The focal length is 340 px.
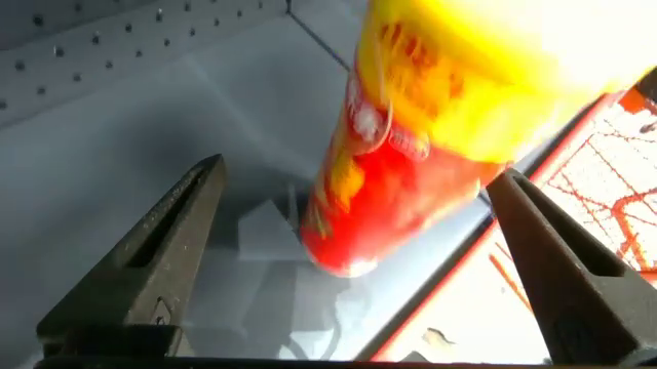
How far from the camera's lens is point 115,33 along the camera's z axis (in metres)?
0.252

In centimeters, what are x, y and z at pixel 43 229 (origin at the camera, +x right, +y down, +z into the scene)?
(-19.0, 2.7, 22.0)

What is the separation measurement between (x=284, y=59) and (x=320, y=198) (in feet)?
0.672

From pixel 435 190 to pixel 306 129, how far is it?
7.94 inches

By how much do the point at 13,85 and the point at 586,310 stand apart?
333 mm

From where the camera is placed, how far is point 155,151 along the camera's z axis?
259 mm

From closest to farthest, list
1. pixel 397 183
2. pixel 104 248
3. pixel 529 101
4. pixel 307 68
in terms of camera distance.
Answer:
pixel 529 101 < pixel 397 183 < pixel 104 248 < pixel 307 68

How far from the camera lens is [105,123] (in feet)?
0.854

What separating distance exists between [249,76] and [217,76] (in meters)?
0.029

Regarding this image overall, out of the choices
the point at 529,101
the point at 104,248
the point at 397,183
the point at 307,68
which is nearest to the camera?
the point at 529,101

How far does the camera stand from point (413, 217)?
0.439 feet

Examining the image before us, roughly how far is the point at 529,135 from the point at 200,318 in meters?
0.213

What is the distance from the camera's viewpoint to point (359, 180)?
0.424 feet

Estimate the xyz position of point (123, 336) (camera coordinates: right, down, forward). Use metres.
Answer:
(-0.038, 0.028, 0.062)

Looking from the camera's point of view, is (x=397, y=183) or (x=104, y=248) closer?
(x=397, y=183)

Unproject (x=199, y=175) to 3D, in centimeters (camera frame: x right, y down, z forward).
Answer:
(-4.3, -0.4, 11.1)

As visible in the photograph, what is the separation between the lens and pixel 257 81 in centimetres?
30.9

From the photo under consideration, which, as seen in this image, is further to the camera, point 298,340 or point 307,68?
point 307,68

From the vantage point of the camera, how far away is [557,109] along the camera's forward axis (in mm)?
76

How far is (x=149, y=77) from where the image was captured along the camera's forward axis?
0.286m

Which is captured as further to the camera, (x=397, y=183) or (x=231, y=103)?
(x=231, y=103)

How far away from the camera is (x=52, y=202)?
0.228 m

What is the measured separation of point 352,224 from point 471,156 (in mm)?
77
